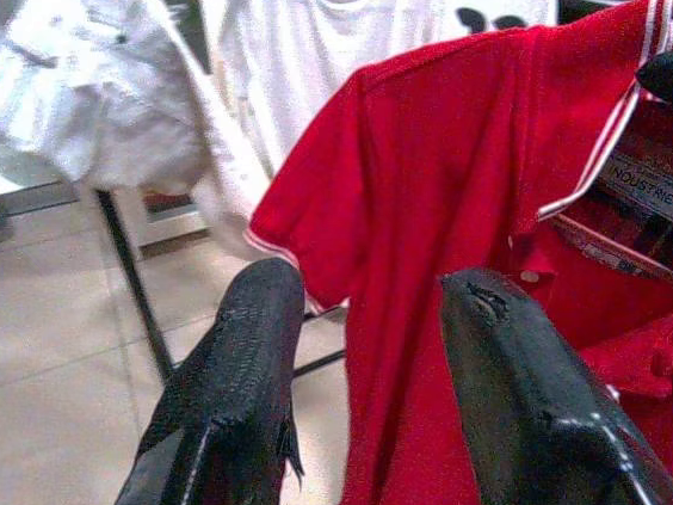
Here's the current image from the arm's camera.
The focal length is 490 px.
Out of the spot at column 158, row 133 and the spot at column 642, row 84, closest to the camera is the spot at column 642, row 84.
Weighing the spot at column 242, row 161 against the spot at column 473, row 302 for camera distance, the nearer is the spot at column 473, row 302.
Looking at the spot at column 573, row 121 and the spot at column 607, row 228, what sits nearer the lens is the spot at column 573, row 121.
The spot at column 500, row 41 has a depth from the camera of 25.5 centimetres.
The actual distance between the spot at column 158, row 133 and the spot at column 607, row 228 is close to 50.6 centimetres.
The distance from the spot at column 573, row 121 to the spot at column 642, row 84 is 3.1 centimetres.
